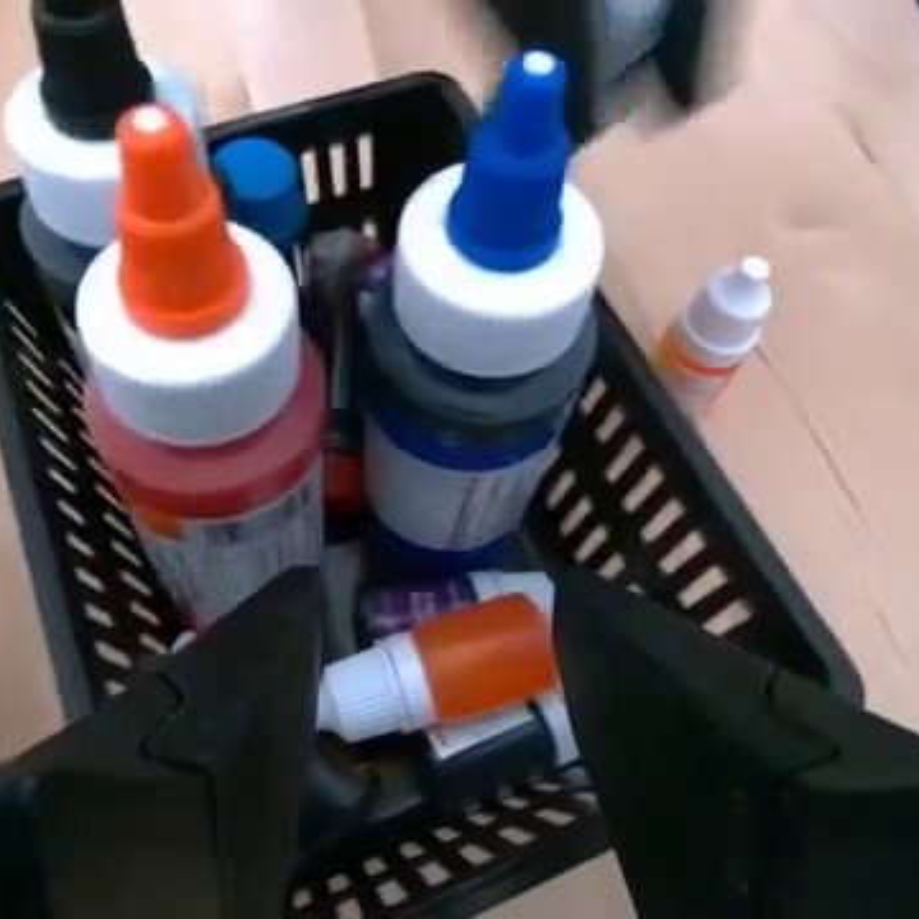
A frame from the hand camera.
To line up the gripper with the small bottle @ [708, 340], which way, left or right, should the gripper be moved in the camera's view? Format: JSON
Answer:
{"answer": "right"}
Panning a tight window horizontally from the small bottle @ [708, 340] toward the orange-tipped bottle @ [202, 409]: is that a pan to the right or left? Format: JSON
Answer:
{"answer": "left"}
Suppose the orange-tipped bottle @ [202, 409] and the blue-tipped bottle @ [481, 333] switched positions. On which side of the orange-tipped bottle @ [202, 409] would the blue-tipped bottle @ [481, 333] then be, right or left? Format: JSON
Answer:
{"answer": "left"}
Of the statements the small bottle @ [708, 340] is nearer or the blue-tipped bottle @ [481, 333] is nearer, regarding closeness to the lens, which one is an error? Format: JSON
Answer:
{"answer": "the small bottle is nearer"}
